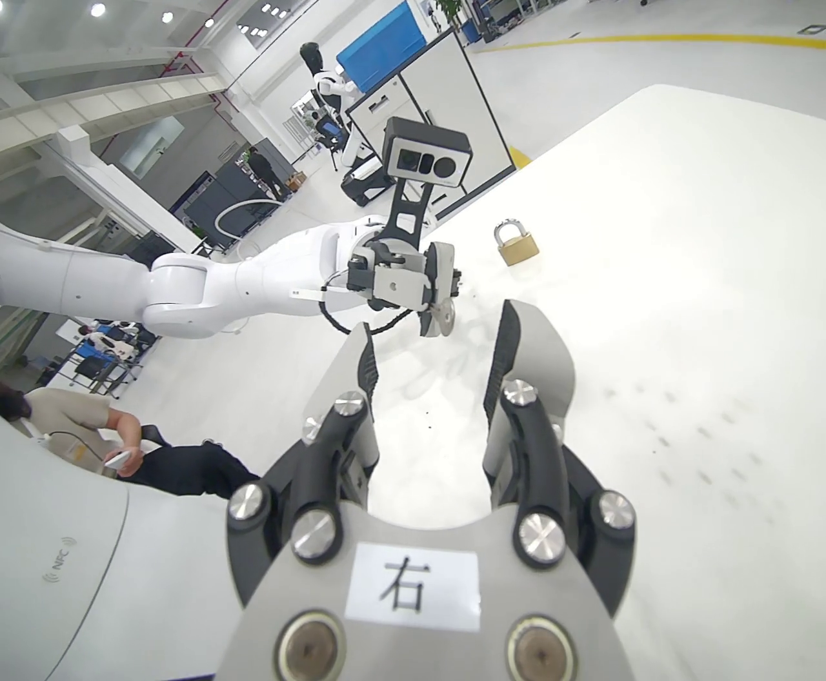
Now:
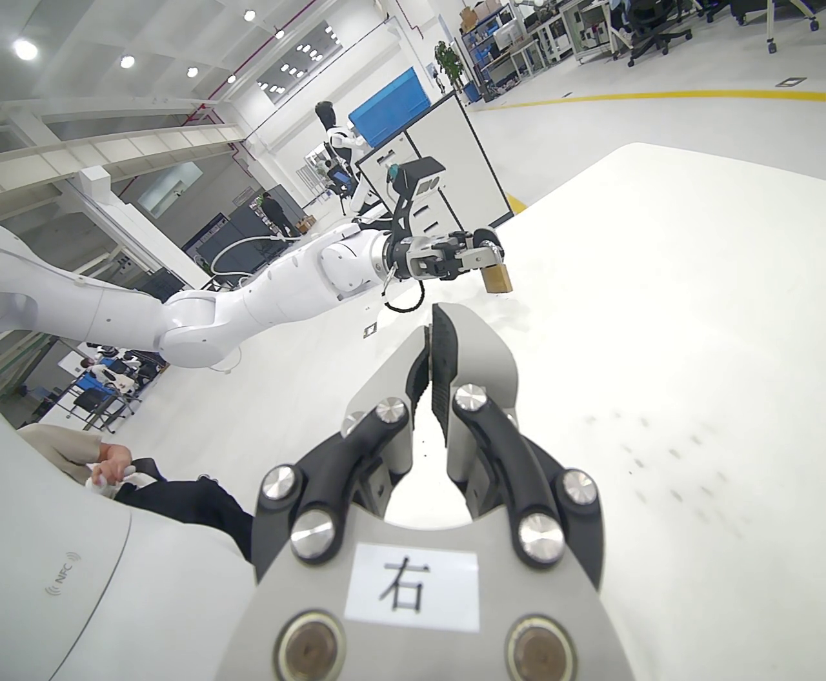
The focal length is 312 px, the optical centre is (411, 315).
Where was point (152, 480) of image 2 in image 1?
[156, 446]
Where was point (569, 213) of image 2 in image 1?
[585, 163]
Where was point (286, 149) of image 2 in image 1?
[271, 99]
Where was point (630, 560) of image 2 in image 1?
[652, 544]
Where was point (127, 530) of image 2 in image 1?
[125, 508]
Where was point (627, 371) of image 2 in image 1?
[651, 340]
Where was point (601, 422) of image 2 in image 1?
[622, 396]
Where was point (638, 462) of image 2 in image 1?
[663, 441]
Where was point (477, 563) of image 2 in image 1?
on the gripper
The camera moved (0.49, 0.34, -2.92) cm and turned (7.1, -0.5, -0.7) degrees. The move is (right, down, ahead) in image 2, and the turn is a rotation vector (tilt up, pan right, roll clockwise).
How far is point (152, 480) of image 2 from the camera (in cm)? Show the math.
Match in image 1: (156, 446)
Lens distortion: too large to triangulate
Estimated depth ≈ 89.4 cm
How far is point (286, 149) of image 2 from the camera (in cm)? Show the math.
Match in image 1: (271, 99)
Lens distortion: small
With the camera's turn undone = (271, 99) rotated by (-7.1, 0.5, 0.7) degrees = (286, 151)
Parallax in y = 151 - 149 = 2 px, too small to triangulate
Estimated depth ≈ 539.6 cm
